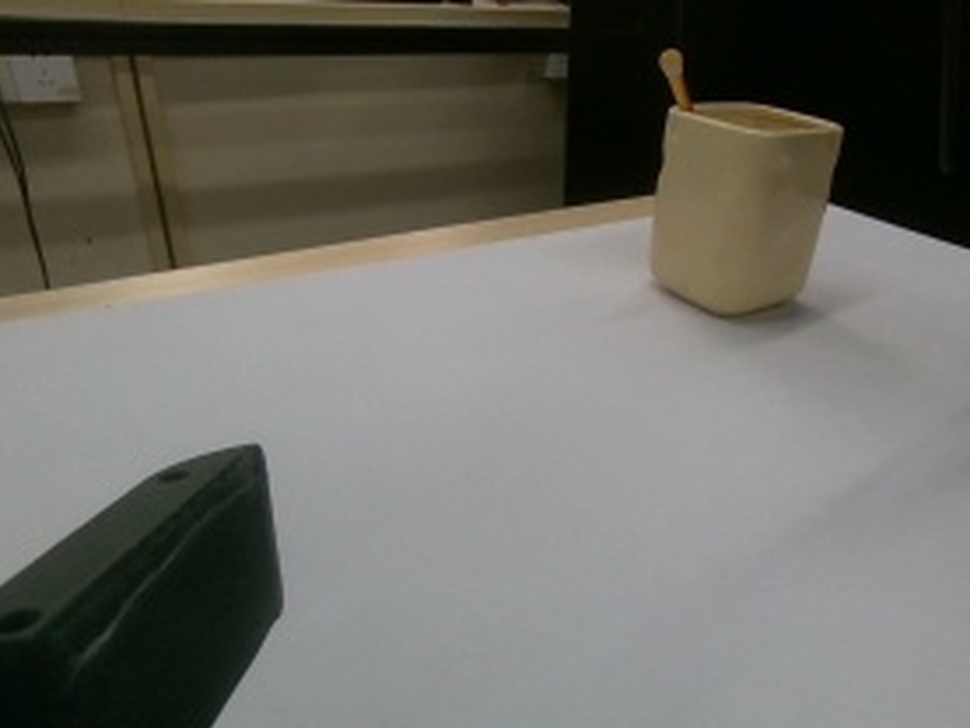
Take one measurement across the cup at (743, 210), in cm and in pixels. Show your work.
True span ≈ 9.6 cm
Endpoints: (658, 192), (816, 226)
Apparent span = √((816 − 658)² + (226 − 192)²) = 162 px
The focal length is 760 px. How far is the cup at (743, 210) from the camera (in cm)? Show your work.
Distance = focal length × true span / apparent span = 760 × 9.6 / 162 = 45.0 cm
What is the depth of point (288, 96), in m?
1.46
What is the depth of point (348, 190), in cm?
162.7
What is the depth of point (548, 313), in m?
0.45
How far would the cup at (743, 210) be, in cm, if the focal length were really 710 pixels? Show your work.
Distance = focal length × true span / apparent span = 710 × 9.6 / 162 = 42.1 cm
